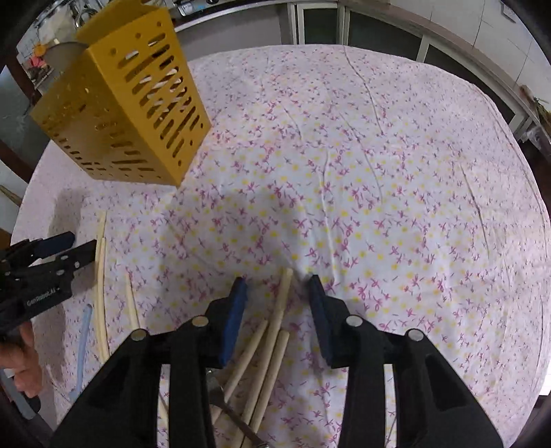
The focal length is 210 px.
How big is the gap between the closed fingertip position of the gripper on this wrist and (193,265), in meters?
0.059

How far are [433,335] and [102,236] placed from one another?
283 millimetres

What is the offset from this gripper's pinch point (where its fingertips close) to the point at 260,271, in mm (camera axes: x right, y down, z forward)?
(-10, -9, 0)

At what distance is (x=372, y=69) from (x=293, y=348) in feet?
1.035

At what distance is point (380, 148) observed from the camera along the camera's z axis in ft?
0.504

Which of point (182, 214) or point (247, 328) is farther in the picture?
point (182, 214)

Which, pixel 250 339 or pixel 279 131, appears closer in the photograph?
pixel 250 339

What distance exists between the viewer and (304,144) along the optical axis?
6.37 inches

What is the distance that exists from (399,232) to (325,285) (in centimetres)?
6.3

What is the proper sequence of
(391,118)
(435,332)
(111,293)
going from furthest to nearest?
(391,118)
(111,293)
(435,332)

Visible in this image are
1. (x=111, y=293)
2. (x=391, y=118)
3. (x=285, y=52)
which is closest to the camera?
(x=111, y=293)

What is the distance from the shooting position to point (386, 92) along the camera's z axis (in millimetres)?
182

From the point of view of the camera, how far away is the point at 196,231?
0.144 meters

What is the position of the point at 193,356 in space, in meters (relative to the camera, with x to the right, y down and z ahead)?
(-0.029, 0.045, 0.060)

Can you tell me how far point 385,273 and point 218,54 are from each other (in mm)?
377

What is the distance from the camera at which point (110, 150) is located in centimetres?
12.3

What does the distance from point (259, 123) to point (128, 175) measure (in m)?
0.132

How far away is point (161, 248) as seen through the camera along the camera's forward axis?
0.465 ft

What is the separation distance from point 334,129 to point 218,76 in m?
0.179

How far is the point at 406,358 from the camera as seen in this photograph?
5.8cm

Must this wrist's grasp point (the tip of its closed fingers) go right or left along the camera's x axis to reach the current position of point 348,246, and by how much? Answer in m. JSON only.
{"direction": "right", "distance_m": 0.045}

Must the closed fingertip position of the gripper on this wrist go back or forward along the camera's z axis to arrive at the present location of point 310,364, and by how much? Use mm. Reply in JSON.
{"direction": "back", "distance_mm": 24}

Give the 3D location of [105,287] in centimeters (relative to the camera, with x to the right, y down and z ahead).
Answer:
(-14.8, 5.3, 13.3)

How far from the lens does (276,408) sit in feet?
0.313

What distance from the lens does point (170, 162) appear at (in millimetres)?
143

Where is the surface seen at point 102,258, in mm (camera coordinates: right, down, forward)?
(-158, 29, 143)

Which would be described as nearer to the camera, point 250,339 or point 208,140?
point 250,339
